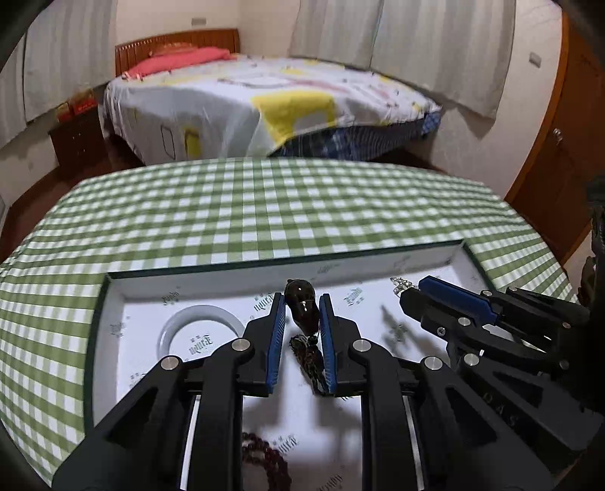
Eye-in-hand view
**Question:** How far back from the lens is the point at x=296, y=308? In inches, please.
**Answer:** Looks like 4.8 inches.

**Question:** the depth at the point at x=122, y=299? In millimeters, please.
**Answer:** Somewhere near 149 millimeters.

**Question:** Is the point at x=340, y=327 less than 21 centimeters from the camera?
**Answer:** yes

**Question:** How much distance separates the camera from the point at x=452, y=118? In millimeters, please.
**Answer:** It's about 1154 millimeters away.

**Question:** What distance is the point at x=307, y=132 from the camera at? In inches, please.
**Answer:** 17.6 inches from the camera.

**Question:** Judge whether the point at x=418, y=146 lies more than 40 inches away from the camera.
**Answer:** yes

